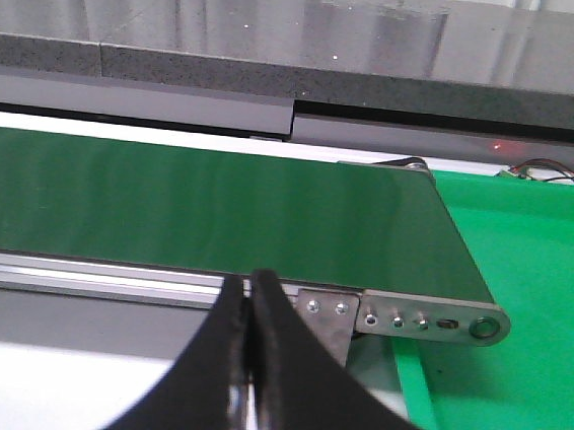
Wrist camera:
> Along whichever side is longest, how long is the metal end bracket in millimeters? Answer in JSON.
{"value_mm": 82}
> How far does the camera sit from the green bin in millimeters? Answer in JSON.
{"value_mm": 440}
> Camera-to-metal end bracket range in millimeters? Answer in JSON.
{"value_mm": 273}
